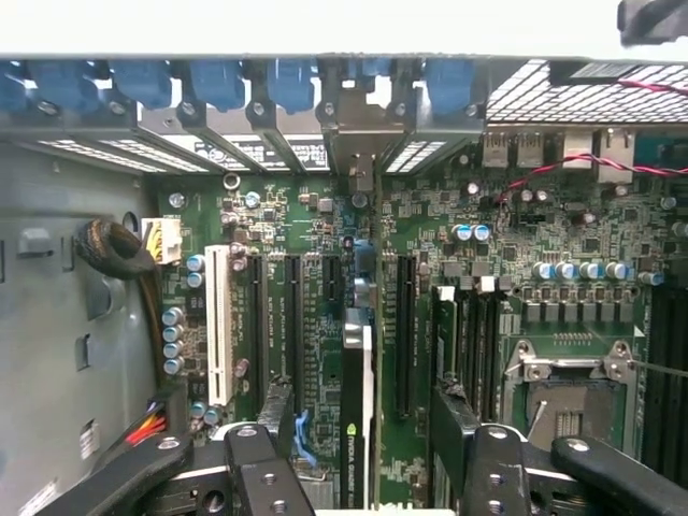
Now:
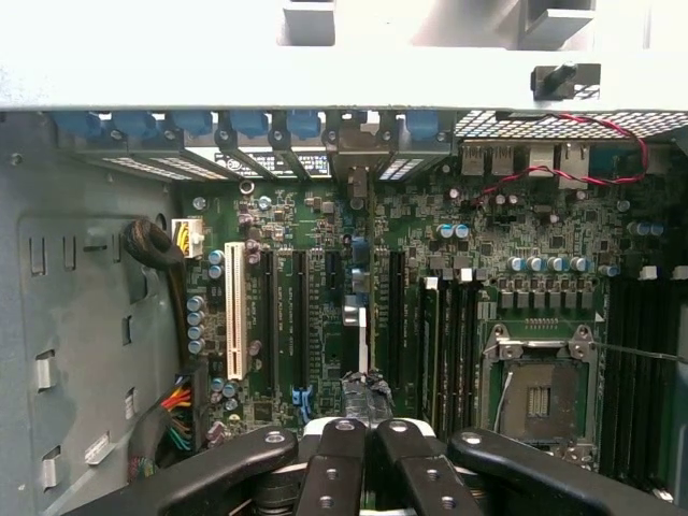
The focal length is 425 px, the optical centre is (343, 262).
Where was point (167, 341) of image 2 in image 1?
[138, 360]
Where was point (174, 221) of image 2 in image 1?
[145, 221]
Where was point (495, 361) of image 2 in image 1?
[518, 383]
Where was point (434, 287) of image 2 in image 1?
[450, 298]
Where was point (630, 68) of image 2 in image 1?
out of view
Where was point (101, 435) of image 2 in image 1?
[46, 484]
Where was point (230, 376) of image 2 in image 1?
[212, 401]
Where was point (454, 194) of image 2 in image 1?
[473, 189]
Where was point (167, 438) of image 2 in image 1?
hidden
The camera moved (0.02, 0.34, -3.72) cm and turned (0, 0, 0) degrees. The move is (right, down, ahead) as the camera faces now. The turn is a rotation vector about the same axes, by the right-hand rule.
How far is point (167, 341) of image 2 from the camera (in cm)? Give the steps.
In image 1: (138, 360)
Lens distortion: small
Corrected for the turn = (138, 360) rotated by (0, 0, 0) degrees = (138, 360)
Disparity in x = 138 - 167 = -29 px
Pixels from centre = 138 - 343 = -205 px
Depth = (focal length * move right - pixels from centre * move ahead) / disparity = (425 * 0.02 - (-205) * (-3.72)) / (-29) = (8.5 - 762.6) / (-29) = -754.1 / (-29) = 26.0 cm
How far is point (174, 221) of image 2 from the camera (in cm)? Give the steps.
In image 1: (145, 221)
Lens distortion: small
Corrected for the turn = (145, 221) rotated by (0, 0, 0) degrees = (145, 221)
Disparity in x = 145 - 174 = -29 px
Pixels from centre = 145 - 343 = -198 px
Depth = (focal length * move right - pixels from centre * move ahead) / disparity = (425 * 0.02 - (-198) * (-3.72)) / (-29) = (8.5 - 736.56) / (-29) = -728.06 / (-29) = 25.1 cm
